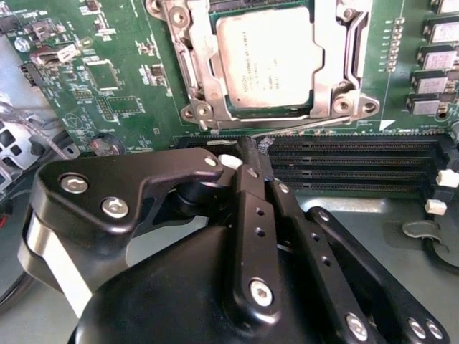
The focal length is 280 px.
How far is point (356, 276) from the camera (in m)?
0.097
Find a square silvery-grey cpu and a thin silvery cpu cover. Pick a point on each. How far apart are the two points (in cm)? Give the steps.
Square silvery-grey cpu: at (269, 60), depth ≈ 12.4 cm
Thin silvery cpu cover: at (202, 64), depth ≈ 13.3 cm
Offset in the image plane ≈ 3.0 cm
Depth offset = 13.3 - 12.4 = 0.9 cm
Total distance = √(offset in the image plane² + depth offset²) = √(3.0² + 0.9²) = 3.1 cm
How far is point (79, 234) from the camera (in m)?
0.069
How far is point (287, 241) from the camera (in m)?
0.097
